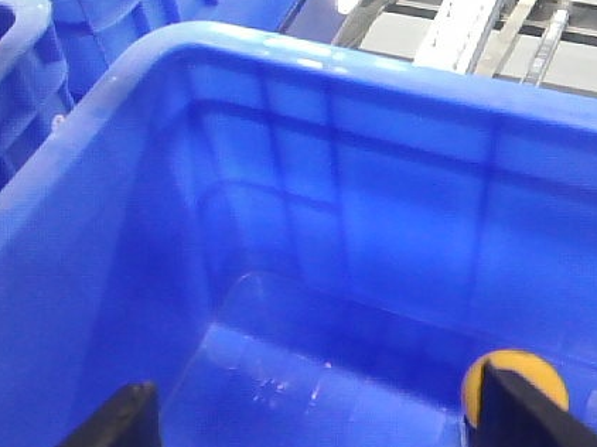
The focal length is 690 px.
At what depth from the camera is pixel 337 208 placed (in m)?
0.312

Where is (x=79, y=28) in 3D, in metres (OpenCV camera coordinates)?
(-0.100, -0.089, 0.322)

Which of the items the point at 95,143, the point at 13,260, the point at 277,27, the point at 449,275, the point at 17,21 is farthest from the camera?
the point at 277,27

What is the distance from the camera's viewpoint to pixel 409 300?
0.347 metres

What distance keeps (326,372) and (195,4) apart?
8.57 inches

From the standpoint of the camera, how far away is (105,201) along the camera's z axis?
0.262 m

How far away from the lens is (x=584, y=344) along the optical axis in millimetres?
313

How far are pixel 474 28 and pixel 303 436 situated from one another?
1.039 feet

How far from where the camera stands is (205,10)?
408 millimetres

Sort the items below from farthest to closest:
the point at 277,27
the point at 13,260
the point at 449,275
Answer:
the point at 277,27 > the point at 449,275 > the point at 13,260

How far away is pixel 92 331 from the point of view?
273mm

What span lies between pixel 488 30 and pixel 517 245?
0.275 metres

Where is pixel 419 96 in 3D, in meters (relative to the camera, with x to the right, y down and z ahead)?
(0.042, -0.044, 0.241)

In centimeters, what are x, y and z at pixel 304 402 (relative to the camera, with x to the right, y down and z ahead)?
(0.3, 8.8, 33.7)

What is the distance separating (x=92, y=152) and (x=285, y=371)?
0.156 m

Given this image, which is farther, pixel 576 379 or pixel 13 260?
pixel 576 379

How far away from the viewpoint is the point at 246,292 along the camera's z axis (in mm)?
379

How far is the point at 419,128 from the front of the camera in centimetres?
25.2

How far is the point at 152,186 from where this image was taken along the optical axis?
0.947 feet

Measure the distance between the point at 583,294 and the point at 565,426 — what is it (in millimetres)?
212

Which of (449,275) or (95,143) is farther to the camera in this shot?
(449,275)

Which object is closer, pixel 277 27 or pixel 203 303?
pixel 203 303

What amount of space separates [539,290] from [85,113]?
7.80 inches
